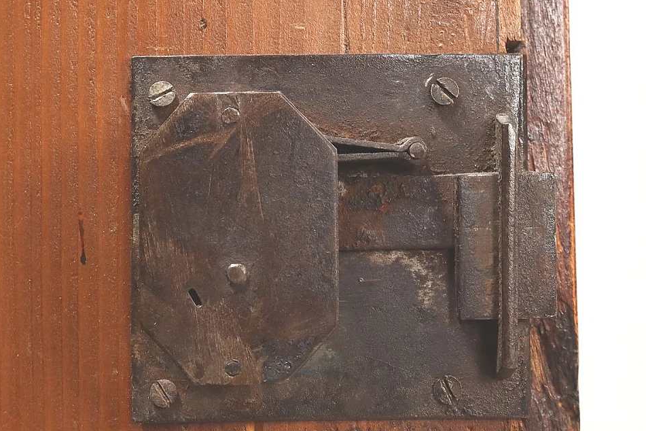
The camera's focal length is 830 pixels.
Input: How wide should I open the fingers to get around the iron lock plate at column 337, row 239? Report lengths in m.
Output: My estimate is 0.117 meters.
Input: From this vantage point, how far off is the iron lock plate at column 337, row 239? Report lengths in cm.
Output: Roughly 22.3 centimeters from the viewpoint.
